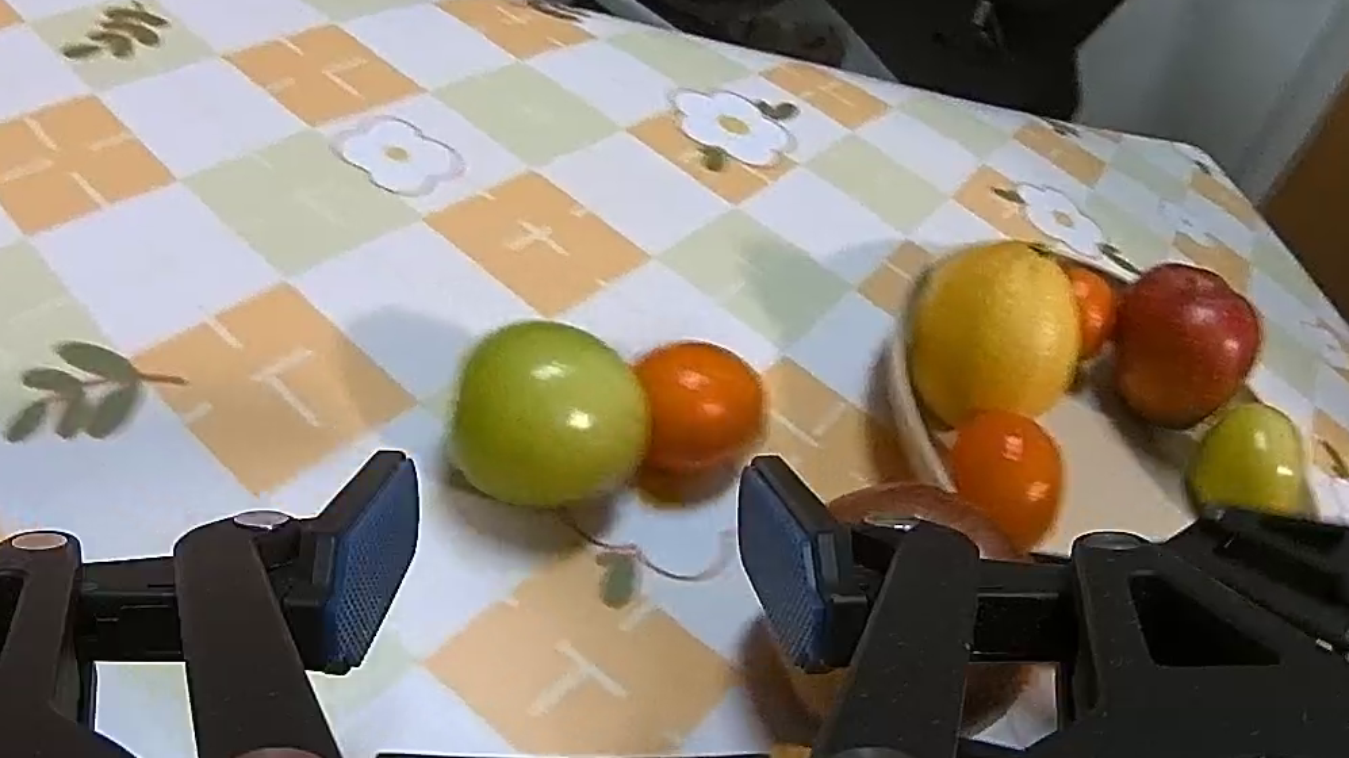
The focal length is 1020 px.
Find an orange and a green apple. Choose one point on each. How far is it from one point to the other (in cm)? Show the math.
Orange: at (701, 406), depth ≈ 25.5 cm
Green apple: at (550, 413), depth ≈ 22.6 cm
Offset across the image ≈ 3.8 cm
Depth offset = 25.5 - 22.6 = 2.9 cm
Distance = √(offset across the image² + depth offset²) = √(3.8² + 2.9²) = 4.8 cm
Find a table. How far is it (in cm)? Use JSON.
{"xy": [83, 190], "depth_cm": 28.2}
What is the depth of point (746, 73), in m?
0.470
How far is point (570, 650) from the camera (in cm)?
22.1
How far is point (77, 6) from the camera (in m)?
0.352
